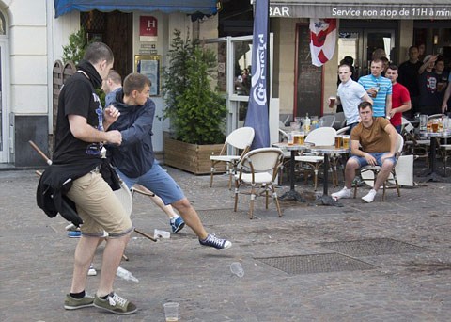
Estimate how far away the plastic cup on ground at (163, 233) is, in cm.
922.7
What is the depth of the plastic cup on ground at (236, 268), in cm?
769.5
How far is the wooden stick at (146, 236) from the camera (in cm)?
839.1
